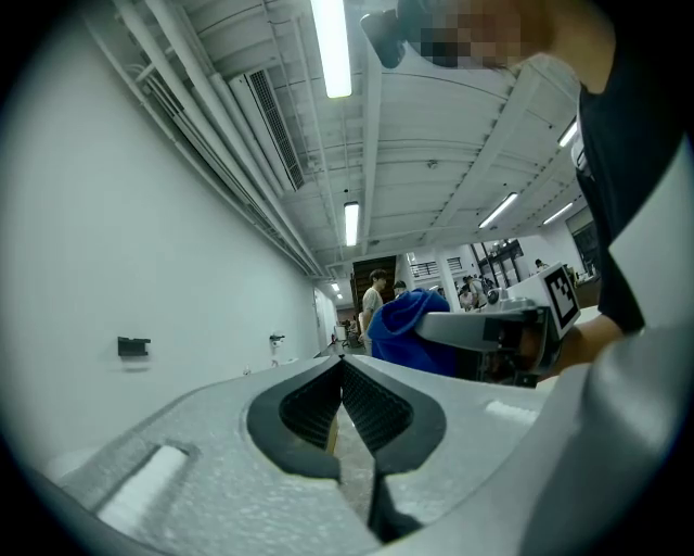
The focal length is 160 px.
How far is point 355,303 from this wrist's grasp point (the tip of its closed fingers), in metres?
4.56

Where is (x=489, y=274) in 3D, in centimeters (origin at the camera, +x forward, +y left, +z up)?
(393.1, -441.9, 1.5)

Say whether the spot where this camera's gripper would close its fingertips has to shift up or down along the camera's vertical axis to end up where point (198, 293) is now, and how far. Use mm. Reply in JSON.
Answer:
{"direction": "down", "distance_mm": 101}

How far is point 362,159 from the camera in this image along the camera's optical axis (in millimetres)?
1744

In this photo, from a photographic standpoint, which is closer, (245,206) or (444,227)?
(245,206)

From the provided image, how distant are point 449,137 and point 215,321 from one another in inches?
126.01

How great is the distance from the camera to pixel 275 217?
2.09m

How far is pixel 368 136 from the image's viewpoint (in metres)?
1.30

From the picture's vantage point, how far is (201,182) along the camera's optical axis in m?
1.14

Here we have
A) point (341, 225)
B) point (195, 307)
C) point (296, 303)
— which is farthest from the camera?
point (296, 303)

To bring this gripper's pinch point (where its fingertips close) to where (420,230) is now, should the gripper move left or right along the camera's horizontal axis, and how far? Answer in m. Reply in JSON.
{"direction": "right", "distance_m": 1.628}

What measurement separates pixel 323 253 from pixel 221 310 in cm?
291.1

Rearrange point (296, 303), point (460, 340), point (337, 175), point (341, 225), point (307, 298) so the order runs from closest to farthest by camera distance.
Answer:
point (460, 340), point (337, 175), point (341, 225), point (296, 303), point (307, 298)

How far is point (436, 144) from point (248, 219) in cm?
253.8

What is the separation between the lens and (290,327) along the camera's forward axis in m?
2.79

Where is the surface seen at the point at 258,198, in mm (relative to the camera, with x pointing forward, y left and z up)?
(1620, 934, 857)

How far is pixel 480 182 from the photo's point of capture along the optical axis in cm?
216.0

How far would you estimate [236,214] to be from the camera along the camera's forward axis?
5.752ft

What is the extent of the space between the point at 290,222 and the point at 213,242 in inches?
42.68

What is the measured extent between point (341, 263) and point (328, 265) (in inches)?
13.19

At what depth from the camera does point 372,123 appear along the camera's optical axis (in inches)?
45.72

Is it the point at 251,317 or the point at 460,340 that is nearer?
the point at 460,340

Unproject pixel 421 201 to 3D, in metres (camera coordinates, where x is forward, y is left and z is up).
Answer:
(2.629, -1.420, 1.317)

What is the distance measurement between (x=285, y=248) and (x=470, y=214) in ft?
13.46

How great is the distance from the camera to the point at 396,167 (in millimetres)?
1904

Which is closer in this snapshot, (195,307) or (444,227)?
(195,307)

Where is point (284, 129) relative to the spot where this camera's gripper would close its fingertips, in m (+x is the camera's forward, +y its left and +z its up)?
(1.022, 0.521, 1.350)
